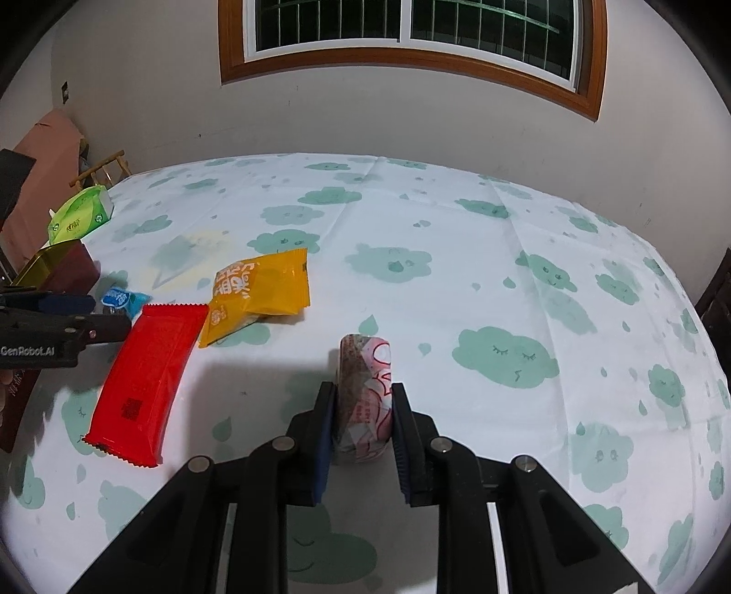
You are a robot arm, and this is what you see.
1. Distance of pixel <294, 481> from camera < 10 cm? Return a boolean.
true
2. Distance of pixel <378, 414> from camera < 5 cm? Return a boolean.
false
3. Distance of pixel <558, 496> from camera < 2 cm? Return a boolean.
false
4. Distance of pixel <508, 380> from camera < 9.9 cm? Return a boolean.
false
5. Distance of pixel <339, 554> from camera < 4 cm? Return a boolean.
false
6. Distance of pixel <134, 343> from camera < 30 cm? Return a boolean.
true
